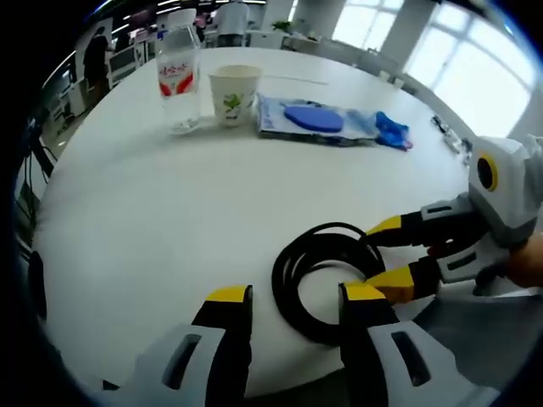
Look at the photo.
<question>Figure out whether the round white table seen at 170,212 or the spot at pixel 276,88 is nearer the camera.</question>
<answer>The round white table seen at 170,212 sits closer.</answer>
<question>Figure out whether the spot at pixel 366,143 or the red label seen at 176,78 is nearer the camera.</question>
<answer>The red label seen at 176,78 sits closer.</answer>
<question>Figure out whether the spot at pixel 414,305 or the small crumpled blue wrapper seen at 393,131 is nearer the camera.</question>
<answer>The spot at pixel 414,305 sits closer.</answer>
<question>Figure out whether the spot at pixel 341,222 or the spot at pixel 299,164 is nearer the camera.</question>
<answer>The spot at pixel 341,222 sits closer.</answer>
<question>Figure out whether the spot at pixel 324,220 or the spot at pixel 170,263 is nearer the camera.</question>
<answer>The spot at pixel 170,263 sits closer.</answer>
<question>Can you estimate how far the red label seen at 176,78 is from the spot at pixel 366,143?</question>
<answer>That's roughly 0.313m.</answer>
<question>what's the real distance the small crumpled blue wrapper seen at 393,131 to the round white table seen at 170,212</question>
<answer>The distance is about 0.433m.</answer>
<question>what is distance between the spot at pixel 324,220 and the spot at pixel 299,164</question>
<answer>That's roughly 0.078m.</answer>
